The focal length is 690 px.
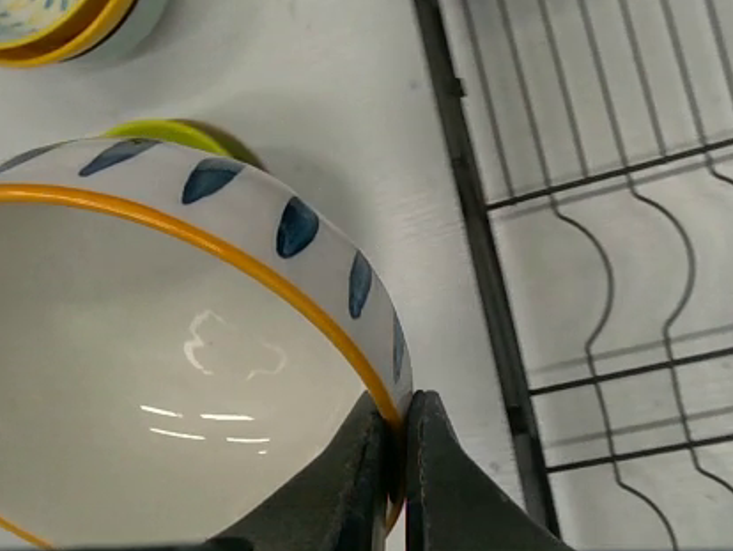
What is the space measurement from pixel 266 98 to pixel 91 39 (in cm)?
9.1

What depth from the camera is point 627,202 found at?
0.323 metres

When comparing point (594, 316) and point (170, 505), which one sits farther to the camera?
point (594, 316)

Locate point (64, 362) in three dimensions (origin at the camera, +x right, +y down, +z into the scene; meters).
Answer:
(-0.071, 0.021, 0.172)

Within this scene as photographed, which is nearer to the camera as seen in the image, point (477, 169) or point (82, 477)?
point (82, 477)

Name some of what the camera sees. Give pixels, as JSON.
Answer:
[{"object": "yellow-green bowl", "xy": [181, 135]}]

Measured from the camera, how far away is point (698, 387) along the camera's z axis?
311 millimetres

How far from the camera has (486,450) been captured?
0.345 meters

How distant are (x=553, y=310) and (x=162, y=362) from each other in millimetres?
213

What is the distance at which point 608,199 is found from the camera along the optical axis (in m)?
0.326

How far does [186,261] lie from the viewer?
161 millimetres

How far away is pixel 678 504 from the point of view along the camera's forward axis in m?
0.313

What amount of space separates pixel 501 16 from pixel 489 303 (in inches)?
5.72

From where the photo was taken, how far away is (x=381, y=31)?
36.7 centimetres

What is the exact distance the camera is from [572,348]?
0.332m

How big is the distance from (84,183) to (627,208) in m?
0.273

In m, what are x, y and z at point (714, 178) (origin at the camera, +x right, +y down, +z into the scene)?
(0.164, -0.046, 0.309)

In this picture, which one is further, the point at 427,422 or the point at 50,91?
the point at 50,91
